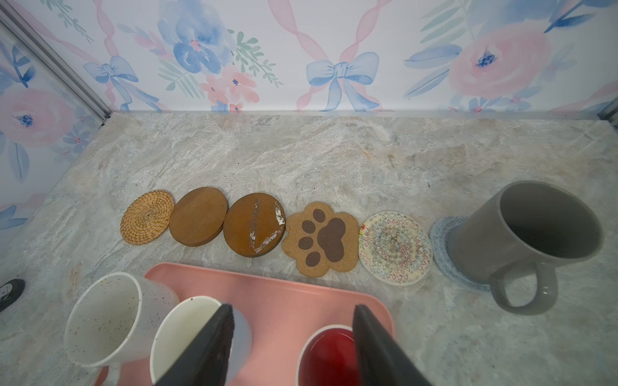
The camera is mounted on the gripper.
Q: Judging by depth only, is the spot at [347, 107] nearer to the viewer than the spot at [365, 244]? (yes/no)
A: no
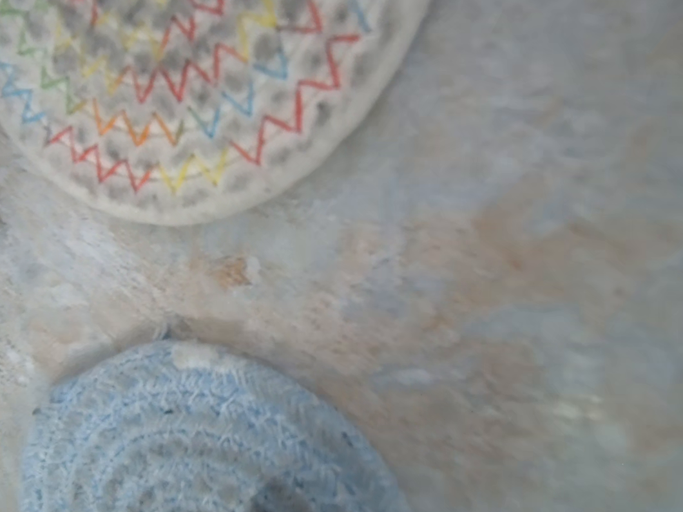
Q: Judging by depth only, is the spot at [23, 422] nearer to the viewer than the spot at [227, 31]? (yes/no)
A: no
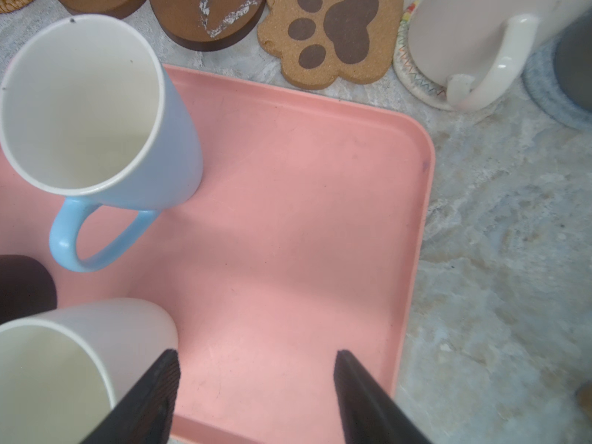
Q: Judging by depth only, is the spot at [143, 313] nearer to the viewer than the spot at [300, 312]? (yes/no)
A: yes
